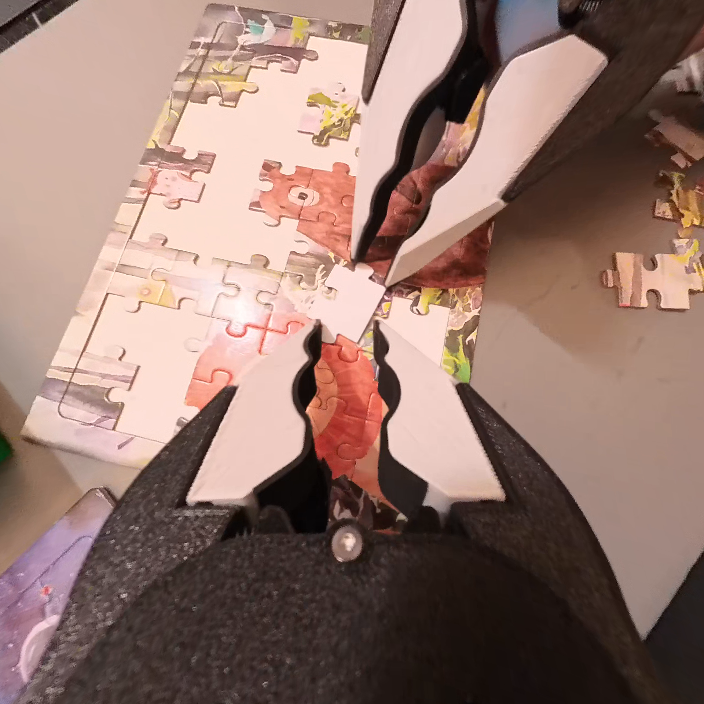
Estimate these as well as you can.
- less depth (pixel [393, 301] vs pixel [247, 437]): Pixel [247, 437].
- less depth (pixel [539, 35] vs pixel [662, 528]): Pixel [539, 35].
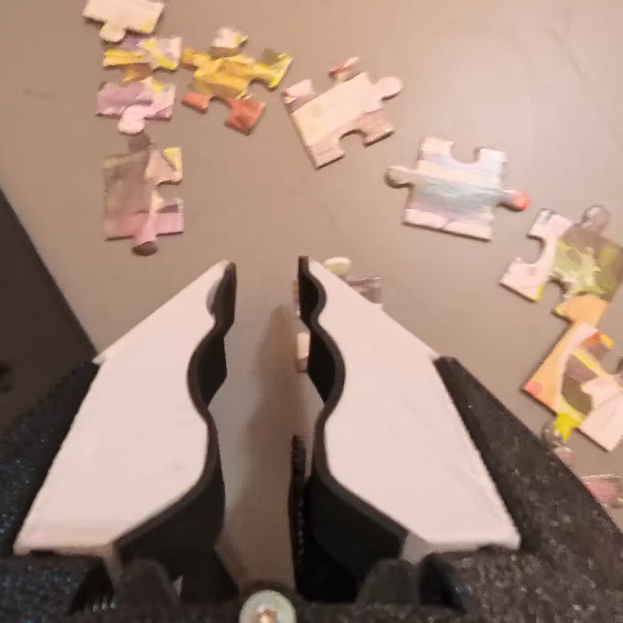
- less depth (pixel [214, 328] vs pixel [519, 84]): Pixel [214, 328].
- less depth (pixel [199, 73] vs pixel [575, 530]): Pixel [575, 530].
